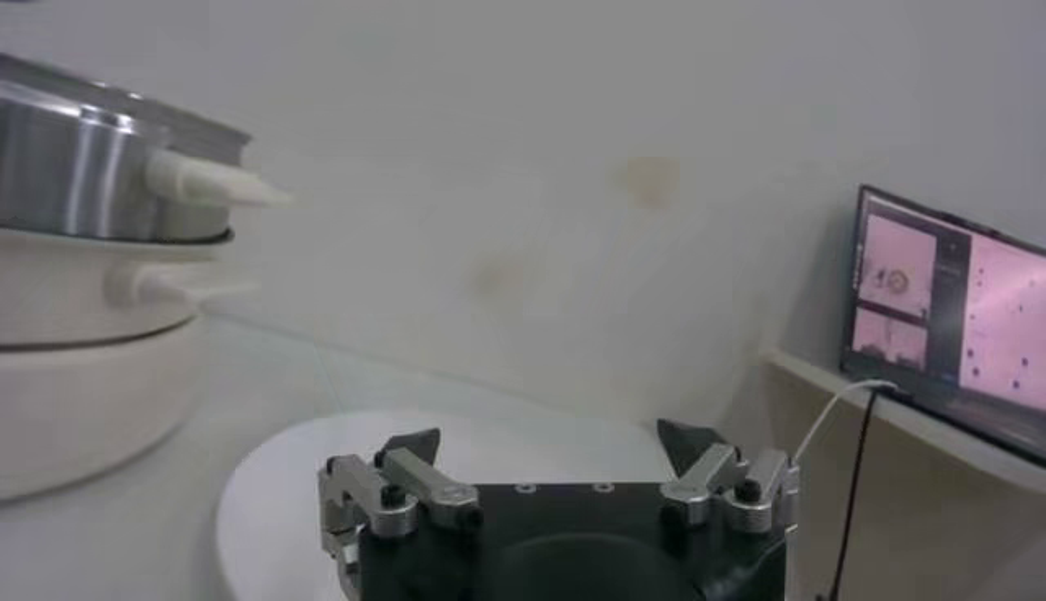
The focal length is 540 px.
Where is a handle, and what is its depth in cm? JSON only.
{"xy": [190, 180], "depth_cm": 28.1}
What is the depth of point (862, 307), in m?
0.685
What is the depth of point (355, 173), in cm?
64.1
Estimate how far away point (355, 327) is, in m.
0.673
